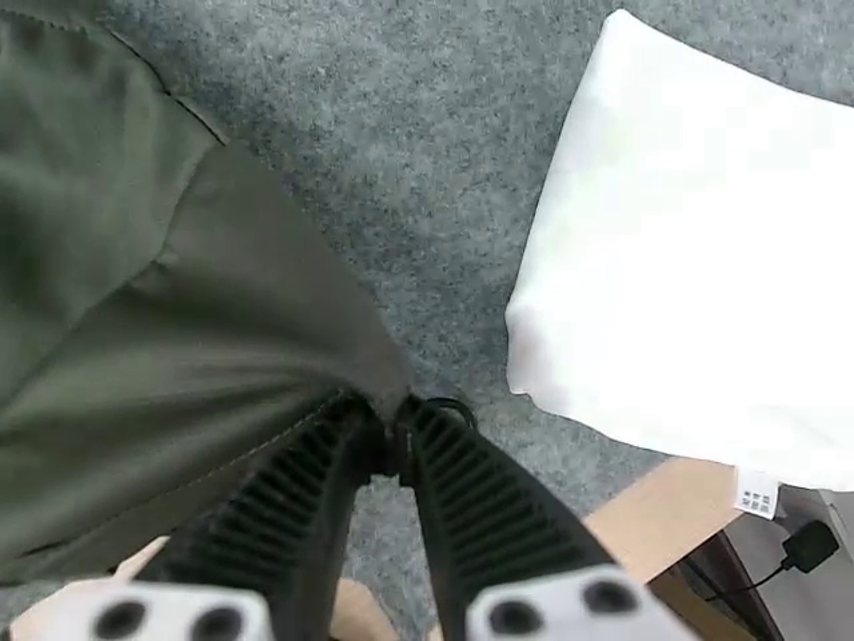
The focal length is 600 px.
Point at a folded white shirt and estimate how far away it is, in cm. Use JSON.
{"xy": [694, 241], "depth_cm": 23.1}
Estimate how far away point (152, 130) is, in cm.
19.0
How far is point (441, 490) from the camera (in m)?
0.100
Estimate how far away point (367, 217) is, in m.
0.218
